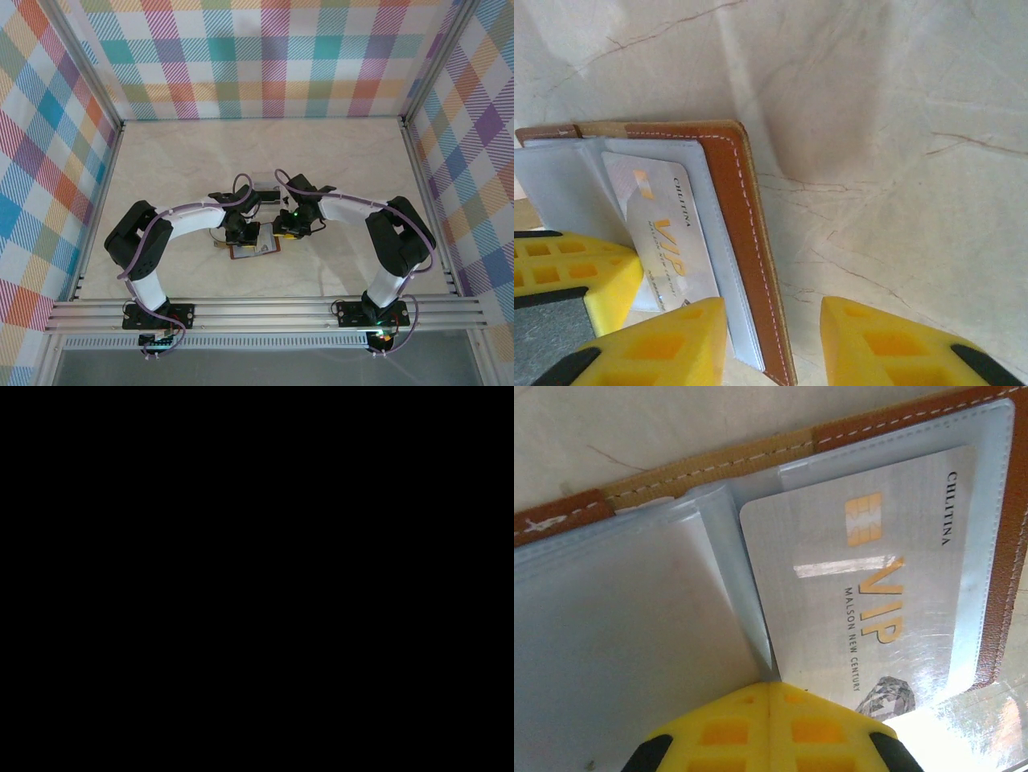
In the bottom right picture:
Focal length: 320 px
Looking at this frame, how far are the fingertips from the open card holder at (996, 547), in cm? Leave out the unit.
7.8
